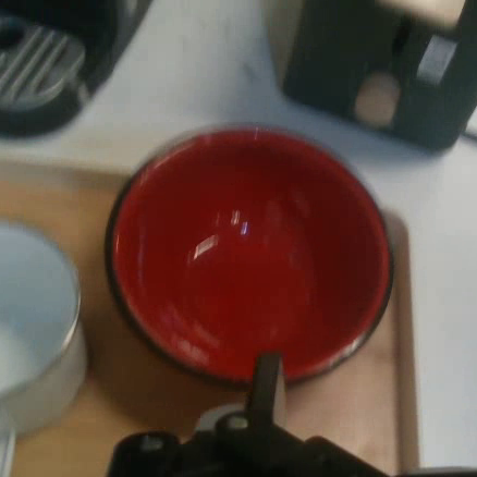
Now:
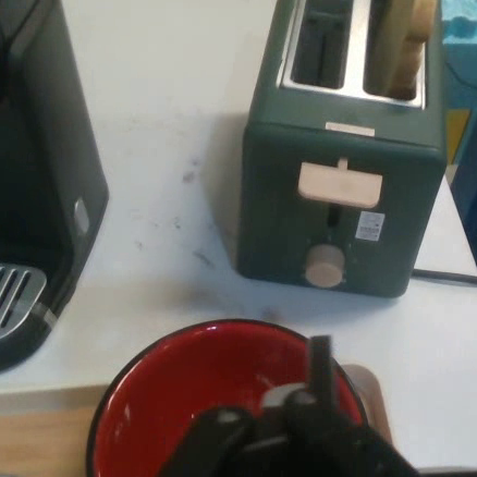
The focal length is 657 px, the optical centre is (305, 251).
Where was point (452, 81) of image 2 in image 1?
out of view
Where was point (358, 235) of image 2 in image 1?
[422, 67]
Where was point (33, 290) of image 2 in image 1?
[70, 58]
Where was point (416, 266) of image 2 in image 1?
[470, 124]
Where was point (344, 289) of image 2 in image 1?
[391, 131]
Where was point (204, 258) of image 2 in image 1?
[250, 71]
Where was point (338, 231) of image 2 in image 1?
[401, 58]
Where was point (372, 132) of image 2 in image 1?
out of view
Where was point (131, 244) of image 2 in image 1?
[176, 39]
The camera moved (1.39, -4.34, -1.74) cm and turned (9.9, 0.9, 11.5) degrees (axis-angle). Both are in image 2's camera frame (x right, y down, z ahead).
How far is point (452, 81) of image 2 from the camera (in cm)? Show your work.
Match in image 1: out of view, so can't triangulate
Depth ~ 125.6 cm
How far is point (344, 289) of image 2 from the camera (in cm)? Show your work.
Match in image 1: (391, 131)
Lens distortion: small
With the camera's turn undone = (391, 131) rotated by (-9.9, -0.9, -11.5) degrees = (365, 232)
Disparity in y = 232 - 289 = -57 px
Pixels from centre = 232 - 251 = -19 px
Depth = (focal length * move down - pixels from centre * move ahead) / disparity = (657 * (-4.34) - (-19) * (-1.74)) / (-57) = (-2851.38 - 33.06) / (-57) = -2884.44 / (-57) = 50.6 cm
